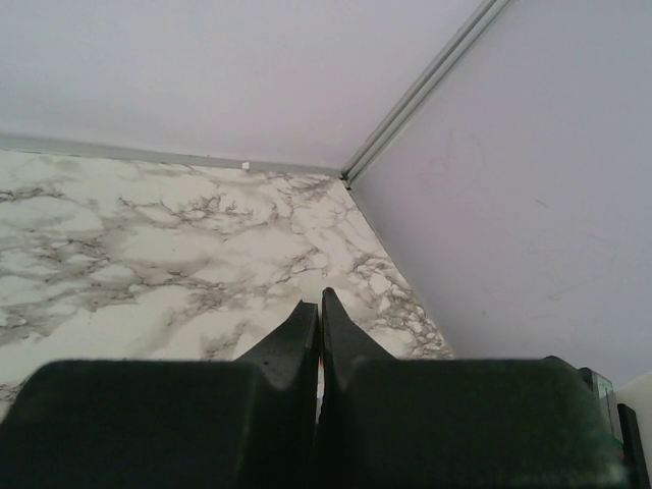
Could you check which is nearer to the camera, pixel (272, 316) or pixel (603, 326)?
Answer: pixel (272, 316)
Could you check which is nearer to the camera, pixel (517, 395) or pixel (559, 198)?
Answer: pixel (517, 395)
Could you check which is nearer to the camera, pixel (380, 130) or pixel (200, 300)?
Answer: pixel (200, 300)
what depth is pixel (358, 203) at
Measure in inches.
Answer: roughly 35 inches
